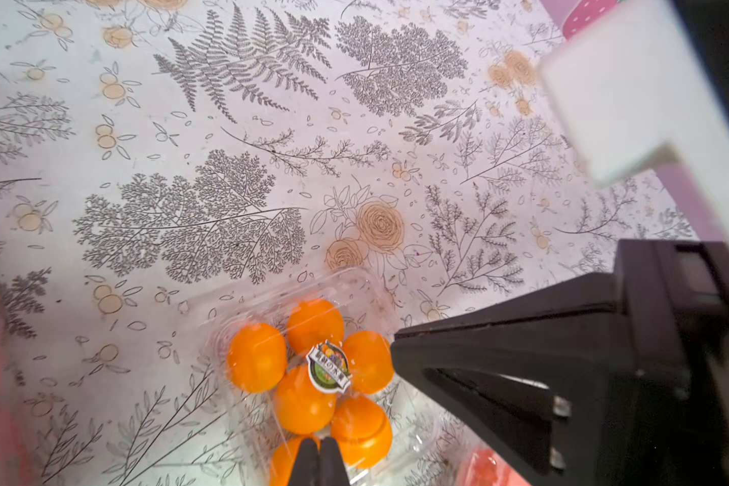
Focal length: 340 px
Operator: Grasp planning: width of the sticker?
Robot: 2.0 centimetres
